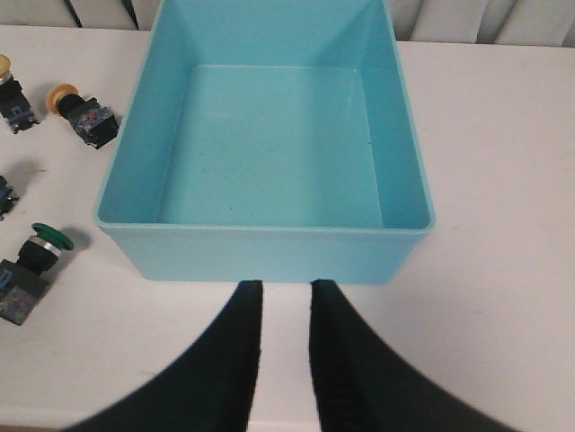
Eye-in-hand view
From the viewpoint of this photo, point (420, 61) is 22.2 inches away.
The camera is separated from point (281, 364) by 3.7 inches.
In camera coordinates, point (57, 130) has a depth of 19.0 inches.
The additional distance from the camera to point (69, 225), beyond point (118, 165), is 3.1 inches.
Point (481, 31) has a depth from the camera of 23.3 inches.
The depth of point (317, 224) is 16.5 inches.
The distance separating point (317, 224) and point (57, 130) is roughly 11.8 inches.
